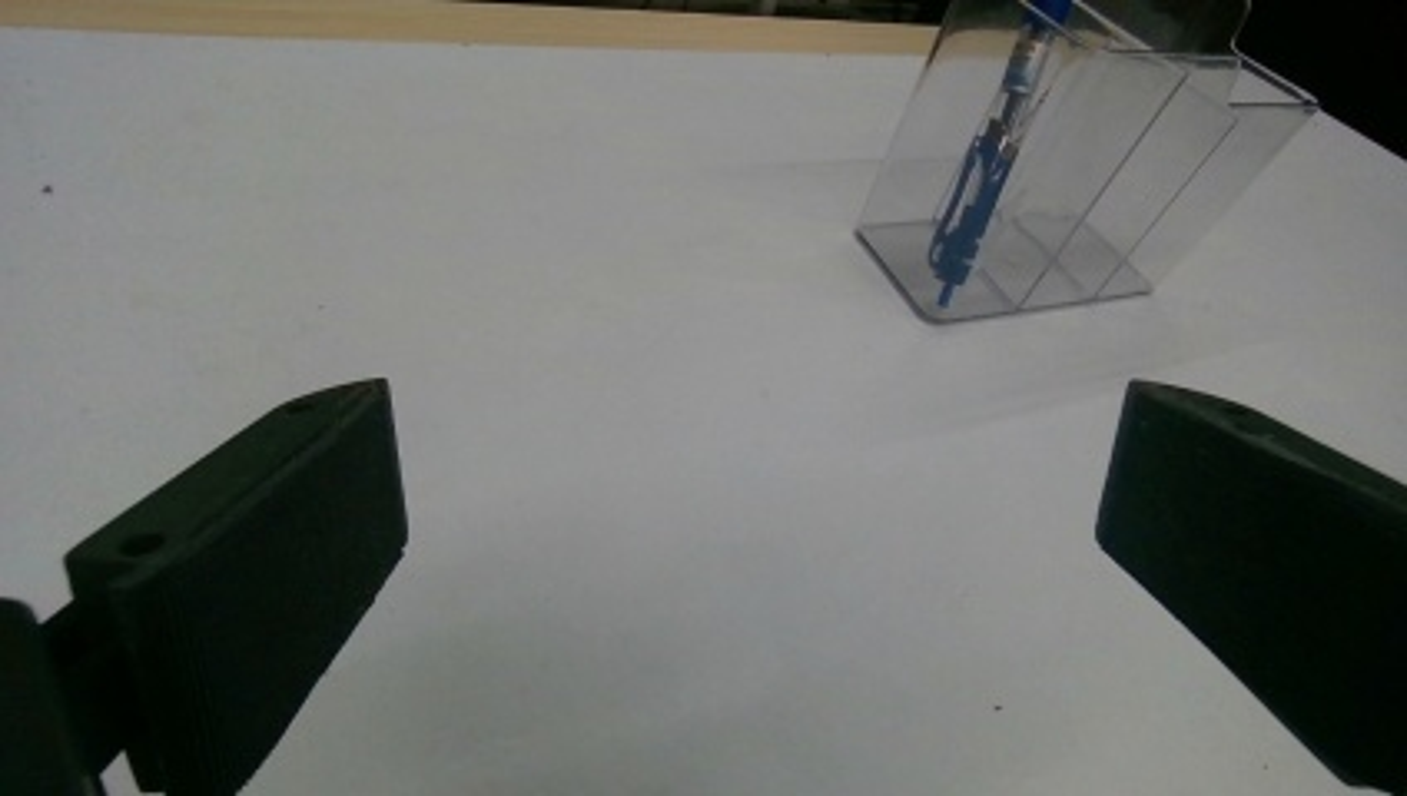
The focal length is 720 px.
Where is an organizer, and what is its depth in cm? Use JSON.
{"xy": [1149, 124], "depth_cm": 21.6}
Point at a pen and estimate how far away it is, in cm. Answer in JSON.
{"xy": [970, 207], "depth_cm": 23.4}
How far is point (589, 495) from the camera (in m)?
0.19
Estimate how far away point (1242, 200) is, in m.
0.39
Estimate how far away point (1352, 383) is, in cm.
29.3
